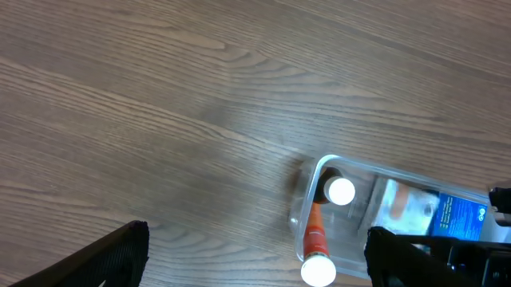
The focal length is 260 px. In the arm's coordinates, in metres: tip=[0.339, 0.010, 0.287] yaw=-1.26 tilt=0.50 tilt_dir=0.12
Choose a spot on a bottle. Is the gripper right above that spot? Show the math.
Bottle: pixel (334, 187)
Where the gripper would land: (236, 173)
Gap right in the picture ≈ 0.104 m
Gap up in the picture ≈ -0.007 m
Picture right, in the arm's axes = (cos(yaw), sin(yaw)) = (cos(-1.26), sin(-1.26)) = (0.306, -0.952)
Picture up, in the arm's axes = (-sin(yaw), cos(yaw)) = (0.952, 0.306)
Move = gap right * picture right + gap up * picture up = 0.104 * (0.306, -0.952) + (-0.007) * (0.952, 0.306) = (0.025, -0.101) m
Target = tip + move = (0.339, 0.010) + (0.025, -0.101) = (0.364, -0.091) m
Length of the move = sqrt(0.025^2 + (-0.101)^2) = 0.104 m
Lined up (within 0.02 m)? 0.104 >= 0.02, so no
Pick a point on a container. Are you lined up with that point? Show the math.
Container: pixel (348, 219)
Where the gripper would land: (236, 173)
Gap right in the picture ≈ 0.173 m
Gap up in the picture ≈ -0.071 m
Picture right, in the arm's axes = (cos(yaw), sin(yaw)) = (cos(-1.26), sin(-1.26)) = (0.306, -0.952)
Picture up, in the arm's axes = (-sin(yaw), cos(yaw)) = (0.952, 0.306)
Move = gap right * picture right + gap up * picture up = 0.173 * (0.306, -0.952) + (-0.071) * (0.952, 0.306) = (-0.015, -0.186) m
Target = tip + move = (0.339, 0.010) + (-0.015, -0.186) = (0.324, -0.176) m
Length of the move = sqrt((-0.015)^2 + (-0.186)^2) = 0.187 m
Lined up (within 0.02 m)? 0.187 >= 0.02, so no
